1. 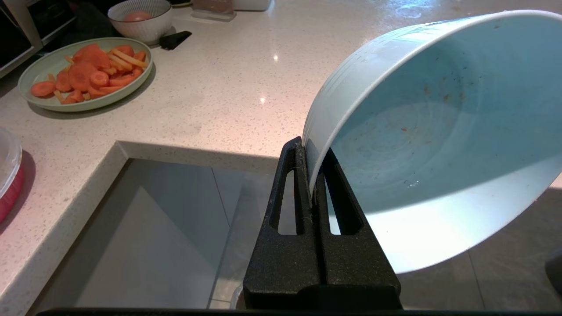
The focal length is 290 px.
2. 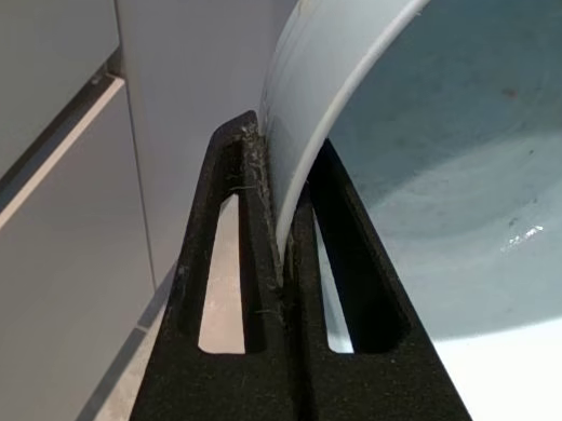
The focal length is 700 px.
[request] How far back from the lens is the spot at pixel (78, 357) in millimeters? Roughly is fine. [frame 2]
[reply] 605 mm
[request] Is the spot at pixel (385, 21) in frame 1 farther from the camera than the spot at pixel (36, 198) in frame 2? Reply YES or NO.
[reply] YES
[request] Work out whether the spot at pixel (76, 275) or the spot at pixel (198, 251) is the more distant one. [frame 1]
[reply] the spot at pixel (198, 251)
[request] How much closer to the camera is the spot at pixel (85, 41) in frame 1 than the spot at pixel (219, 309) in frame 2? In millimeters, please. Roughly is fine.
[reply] 328 mm
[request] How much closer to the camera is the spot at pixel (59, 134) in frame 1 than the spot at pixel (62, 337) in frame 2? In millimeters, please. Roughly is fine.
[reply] 168 mm
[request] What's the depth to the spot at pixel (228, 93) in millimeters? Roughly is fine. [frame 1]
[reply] 447 mm
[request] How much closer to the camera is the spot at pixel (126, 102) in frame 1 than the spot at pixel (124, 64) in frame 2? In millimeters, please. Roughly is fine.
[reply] 70 mm
